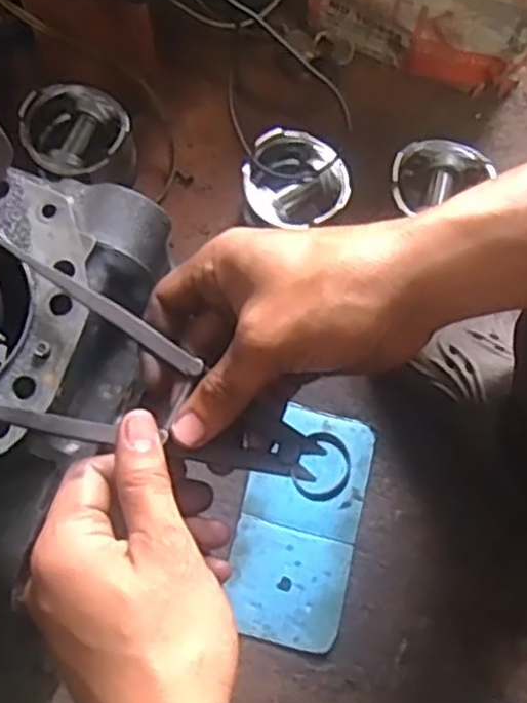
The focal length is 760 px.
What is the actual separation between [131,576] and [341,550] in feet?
1.324

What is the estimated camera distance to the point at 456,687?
0.629 metres

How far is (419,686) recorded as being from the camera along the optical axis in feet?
2.065

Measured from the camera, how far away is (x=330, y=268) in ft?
0.990

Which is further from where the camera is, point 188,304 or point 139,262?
point 139,262

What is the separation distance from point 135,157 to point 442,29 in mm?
312

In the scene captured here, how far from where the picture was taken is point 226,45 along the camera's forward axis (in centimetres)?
76.2

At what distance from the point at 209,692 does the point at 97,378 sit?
213 millimetres

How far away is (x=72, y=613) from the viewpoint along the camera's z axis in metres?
0.275

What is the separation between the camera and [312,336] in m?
0.303

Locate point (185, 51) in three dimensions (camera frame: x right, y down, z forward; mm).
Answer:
(-80, -307, 764)

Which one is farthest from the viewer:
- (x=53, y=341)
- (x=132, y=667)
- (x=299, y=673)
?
(x=299, y=673)

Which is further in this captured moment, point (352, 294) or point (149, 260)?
point (149, 260)

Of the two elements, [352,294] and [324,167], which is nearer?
[352,294]

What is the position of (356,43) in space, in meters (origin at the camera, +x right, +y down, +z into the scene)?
(0.095, -0.317, 0.770)

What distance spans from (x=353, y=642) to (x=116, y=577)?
0.414m

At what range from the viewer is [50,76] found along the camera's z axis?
2.318ft

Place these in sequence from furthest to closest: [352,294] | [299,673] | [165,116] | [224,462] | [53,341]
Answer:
1. [165,116]
2. [299,673]
3. [53,341]
4. [224,462]
5. [352,294]

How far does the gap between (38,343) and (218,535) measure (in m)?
0.132

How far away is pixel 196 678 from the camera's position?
0.264 m

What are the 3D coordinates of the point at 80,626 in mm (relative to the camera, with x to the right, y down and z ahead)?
(-64, 95, 272)

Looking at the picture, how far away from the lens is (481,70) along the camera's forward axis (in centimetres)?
73.7

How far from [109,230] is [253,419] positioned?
0.140m
